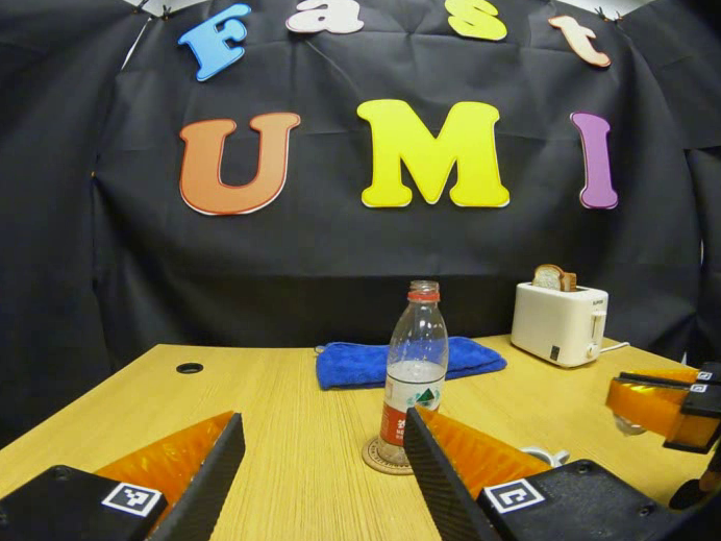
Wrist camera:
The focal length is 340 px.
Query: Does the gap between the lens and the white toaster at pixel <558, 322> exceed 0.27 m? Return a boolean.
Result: true
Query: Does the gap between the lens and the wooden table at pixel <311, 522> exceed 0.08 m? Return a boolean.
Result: true
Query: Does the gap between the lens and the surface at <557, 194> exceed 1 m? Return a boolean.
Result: false
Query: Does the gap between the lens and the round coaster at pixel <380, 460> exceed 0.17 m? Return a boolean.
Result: true
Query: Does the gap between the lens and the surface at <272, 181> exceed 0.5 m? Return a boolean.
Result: true
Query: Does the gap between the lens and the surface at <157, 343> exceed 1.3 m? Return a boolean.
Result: false
